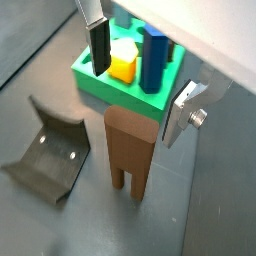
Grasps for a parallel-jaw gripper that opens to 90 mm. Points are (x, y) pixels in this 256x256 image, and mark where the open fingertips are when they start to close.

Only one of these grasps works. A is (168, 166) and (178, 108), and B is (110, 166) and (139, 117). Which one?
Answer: B

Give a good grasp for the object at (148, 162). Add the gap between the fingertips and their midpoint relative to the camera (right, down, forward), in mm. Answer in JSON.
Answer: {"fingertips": [[97, 129], [162, 159]], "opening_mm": 88, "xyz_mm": [5, 15, 196]}

